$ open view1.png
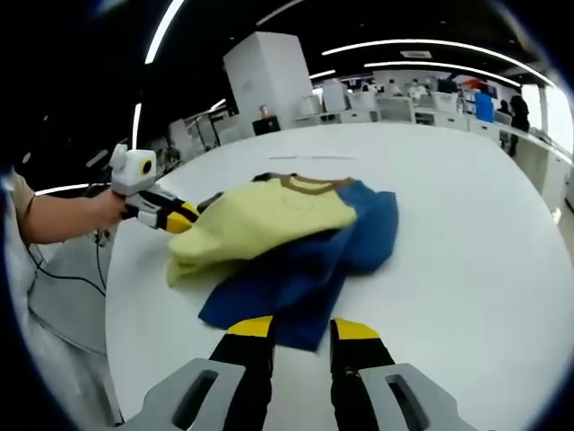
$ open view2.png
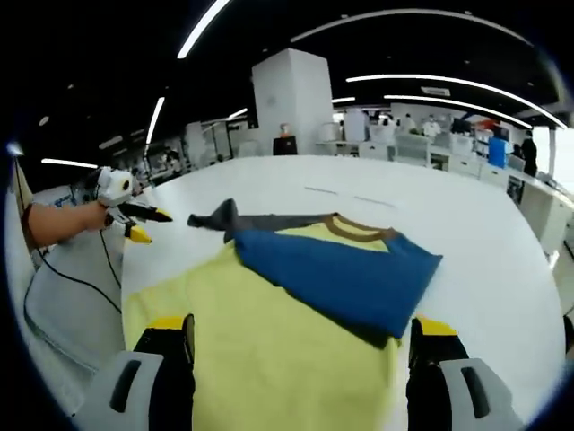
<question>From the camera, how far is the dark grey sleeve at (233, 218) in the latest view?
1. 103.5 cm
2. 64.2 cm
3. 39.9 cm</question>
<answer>3.</answer>
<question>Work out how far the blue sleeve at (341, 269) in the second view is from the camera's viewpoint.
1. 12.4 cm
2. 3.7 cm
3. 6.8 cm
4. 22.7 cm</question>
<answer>4.</answer>
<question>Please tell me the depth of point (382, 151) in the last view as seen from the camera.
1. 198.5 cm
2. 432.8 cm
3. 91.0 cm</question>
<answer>1.</answer>
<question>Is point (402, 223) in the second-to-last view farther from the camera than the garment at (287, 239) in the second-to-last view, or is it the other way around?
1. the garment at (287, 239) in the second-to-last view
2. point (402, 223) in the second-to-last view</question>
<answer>2.</answer>
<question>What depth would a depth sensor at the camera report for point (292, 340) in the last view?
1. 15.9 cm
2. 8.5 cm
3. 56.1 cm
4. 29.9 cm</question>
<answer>1.</answer>
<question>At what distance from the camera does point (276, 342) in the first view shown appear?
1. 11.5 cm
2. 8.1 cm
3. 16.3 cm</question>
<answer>1.</answer>
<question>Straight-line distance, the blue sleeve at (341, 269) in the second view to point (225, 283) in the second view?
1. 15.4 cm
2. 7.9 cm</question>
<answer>1.</answer>
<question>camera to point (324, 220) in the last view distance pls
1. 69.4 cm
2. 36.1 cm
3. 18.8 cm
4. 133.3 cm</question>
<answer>2.</answer>
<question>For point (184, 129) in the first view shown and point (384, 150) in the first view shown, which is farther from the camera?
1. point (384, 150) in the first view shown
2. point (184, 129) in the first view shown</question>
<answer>2.</answer>
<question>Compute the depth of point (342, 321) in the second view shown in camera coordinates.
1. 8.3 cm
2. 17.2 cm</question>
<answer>2.</answer>
